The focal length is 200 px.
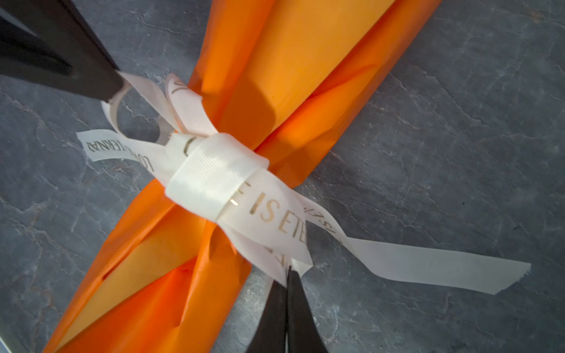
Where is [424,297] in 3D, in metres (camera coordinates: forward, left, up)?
(0.155, -0.108, -0.093)

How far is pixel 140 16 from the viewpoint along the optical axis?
0.19 meters

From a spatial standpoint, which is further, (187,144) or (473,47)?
(473,47)

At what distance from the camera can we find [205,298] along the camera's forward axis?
10.4 cm

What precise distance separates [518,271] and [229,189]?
8.88 inches

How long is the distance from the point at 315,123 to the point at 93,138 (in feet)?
0.67

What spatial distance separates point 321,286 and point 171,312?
0.11m

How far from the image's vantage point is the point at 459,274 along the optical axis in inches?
6.08

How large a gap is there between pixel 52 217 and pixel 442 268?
33.5 cm

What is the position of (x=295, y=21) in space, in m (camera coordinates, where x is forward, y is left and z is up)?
(0.084, -0.004, 0.059)

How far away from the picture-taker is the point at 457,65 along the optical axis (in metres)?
0.17

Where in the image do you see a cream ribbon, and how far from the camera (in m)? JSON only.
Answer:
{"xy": [214, 174], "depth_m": 0.071}

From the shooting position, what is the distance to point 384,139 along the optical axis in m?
0.17

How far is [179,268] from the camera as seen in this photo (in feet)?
0.35

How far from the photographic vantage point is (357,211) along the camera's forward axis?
0.16 metres

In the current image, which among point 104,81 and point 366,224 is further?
point 366,224

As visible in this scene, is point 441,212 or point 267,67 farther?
point 441,212

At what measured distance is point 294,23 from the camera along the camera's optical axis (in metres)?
0.08
